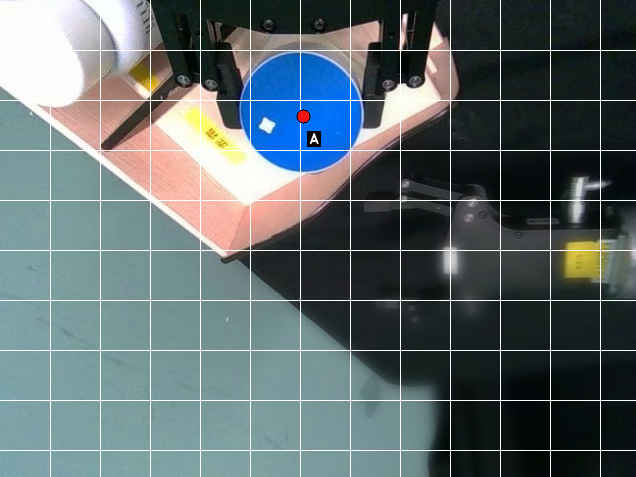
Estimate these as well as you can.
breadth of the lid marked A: 4.6 centimeters
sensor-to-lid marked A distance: 14.7 centimeters
